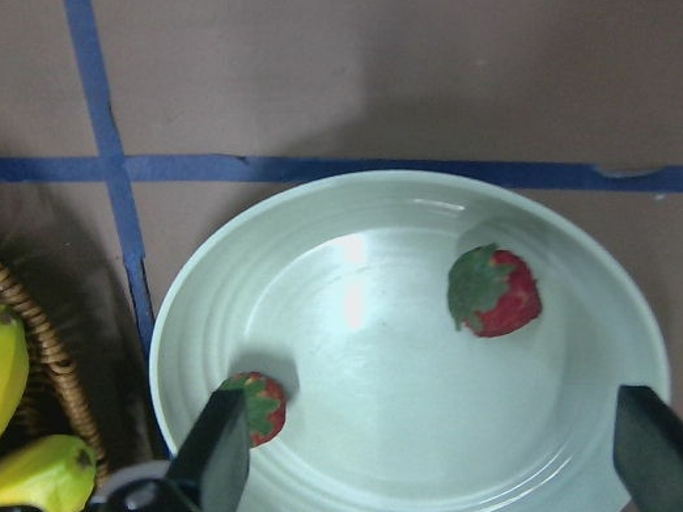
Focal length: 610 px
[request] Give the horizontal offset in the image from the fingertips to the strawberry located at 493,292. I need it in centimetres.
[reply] right: 2.3 cm
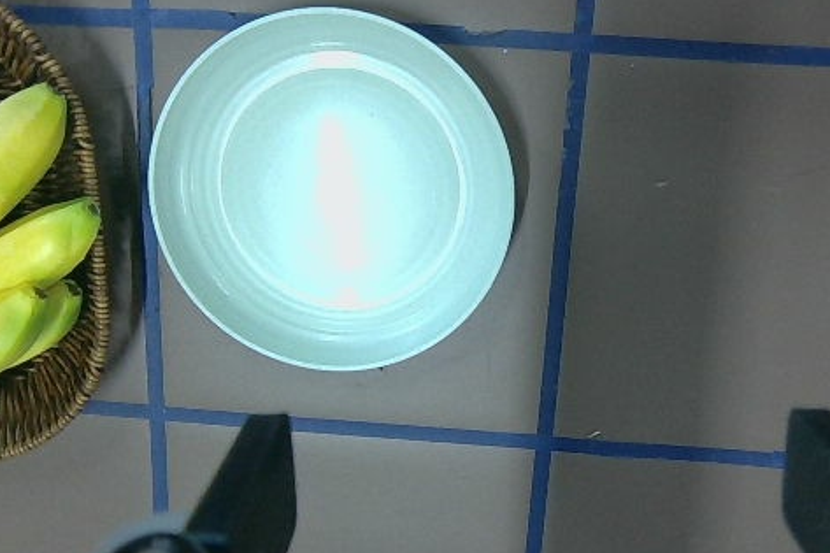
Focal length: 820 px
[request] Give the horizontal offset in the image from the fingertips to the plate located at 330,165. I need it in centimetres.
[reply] left: 9.9 cm
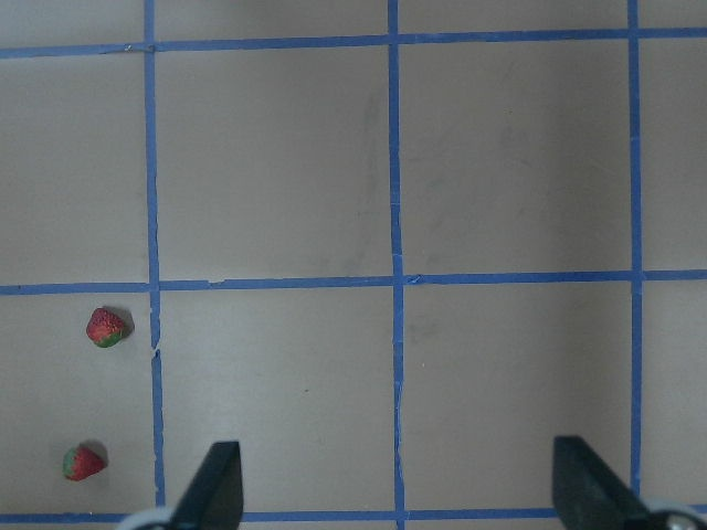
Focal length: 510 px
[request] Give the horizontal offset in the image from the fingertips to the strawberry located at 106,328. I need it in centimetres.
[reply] left: 25.2 cm
